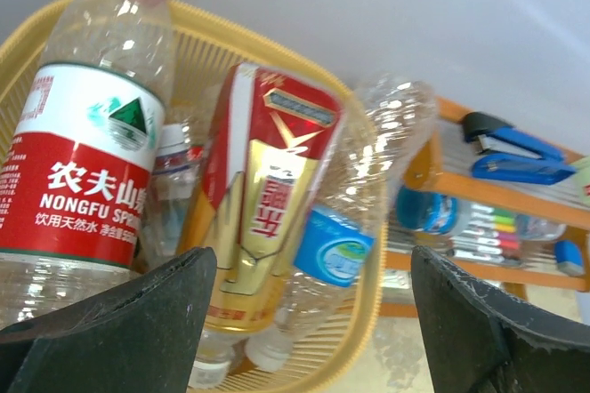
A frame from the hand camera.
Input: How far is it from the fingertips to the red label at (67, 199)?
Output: 4.3 in
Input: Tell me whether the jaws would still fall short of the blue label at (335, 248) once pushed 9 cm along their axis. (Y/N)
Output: N
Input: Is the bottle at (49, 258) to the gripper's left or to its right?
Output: Left
